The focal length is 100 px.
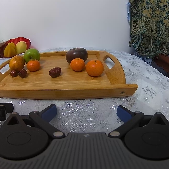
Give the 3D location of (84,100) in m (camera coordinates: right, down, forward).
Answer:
(0.000, 0.029, 0.173)

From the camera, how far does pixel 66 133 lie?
124 millimetres

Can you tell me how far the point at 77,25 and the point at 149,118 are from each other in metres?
0.676

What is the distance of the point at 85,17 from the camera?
21.62 inches

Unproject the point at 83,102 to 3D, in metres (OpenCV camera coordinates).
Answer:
(-0.001, 0.031, 0.169)

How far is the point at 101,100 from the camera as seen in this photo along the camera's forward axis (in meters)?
0.173

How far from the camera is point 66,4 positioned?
48.0cm

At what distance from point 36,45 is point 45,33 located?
110 mm

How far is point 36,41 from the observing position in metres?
0.603

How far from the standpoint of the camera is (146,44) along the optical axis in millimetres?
522

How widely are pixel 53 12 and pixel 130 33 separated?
0.593 metres

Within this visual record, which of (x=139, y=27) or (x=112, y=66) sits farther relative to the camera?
(x=139, y=27)

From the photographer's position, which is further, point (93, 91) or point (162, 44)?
point (162, 44)

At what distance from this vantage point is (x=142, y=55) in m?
0.548

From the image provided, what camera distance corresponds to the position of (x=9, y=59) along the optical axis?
0.907ft

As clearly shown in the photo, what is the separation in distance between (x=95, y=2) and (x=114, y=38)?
0.306 meters

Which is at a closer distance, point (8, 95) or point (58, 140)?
point (58, 140)
